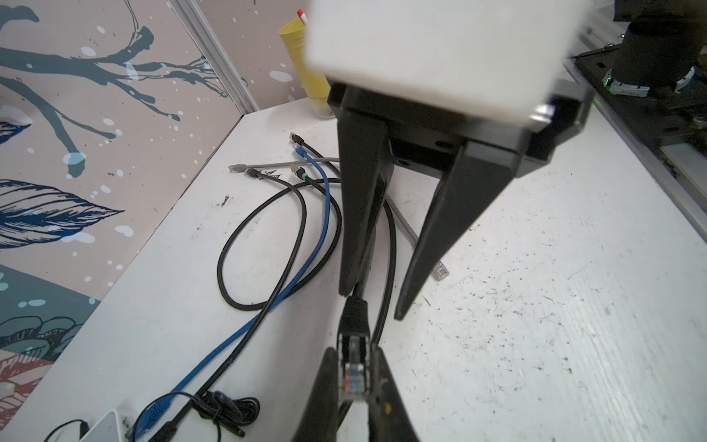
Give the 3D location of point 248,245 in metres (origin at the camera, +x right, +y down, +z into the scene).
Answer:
(-0.150, 0.040, 0.361)

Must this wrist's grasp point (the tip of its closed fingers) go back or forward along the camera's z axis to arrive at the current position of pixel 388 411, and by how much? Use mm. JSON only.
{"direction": "back", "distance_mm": 30}

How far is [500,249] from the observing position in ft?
0.781

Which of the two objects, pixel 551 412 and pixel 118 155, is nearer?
pixel 551 412

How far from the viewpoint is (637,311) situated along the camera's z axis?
17.8 centimetres

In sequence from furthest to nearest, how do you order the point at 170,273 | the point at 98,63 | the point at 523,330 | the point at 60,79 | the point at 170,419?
1. the point at 98,63
2. the point at 60,79
3. the point at 170,273
4. the point at 170,419
5. the point at 523,330

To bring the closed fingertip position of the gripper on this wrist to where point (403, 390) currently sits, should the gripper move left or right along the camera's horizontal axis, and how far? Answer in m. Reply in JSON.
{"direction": "right", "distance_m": 0.041}

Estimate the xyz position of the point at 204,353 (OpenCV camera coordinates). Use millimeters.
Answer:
(-162, 142, 273)

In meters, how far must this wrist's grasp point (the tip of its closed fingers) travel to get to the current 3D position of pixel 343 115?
0.089

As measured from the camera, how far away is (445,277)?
0.780 feet

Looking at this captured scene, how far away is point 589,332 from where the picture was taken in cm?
18.0

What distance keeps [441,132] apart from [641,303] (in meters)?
0.217

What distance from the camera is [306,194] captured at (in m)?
0.391

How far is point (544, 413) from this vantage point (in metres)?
0.162

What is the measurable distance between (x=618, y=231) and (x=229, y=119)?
81.8cm

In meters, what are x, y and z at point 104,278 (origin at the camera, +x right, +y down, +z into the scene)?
(-0.433, 0.103, 0.434)

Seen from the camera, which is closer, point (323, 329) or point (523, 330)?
point (523, 330)

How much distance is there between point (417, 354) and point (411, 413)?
3.8 cm

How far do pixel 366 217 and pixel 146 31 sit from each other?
0.720 metres

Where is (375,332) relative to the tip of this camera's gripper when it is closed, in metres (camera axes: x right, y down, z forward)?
(0.022, 0.047, 0.130)

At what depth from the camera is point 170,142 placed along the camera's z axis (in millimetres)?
564

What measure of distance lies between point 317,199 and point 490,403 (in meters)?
0.290

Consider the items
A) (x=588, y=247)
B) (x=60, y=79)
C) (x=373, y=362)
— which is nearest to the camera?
(x=373, y=362)

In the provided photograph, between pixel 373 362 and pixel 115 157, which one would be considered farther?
pixel 115 157

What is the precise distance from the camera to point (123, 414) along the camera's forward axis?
259 millimetres

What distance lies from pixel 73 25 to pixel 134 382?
55.6 centimetres

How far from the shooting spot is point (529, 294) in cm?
20.7
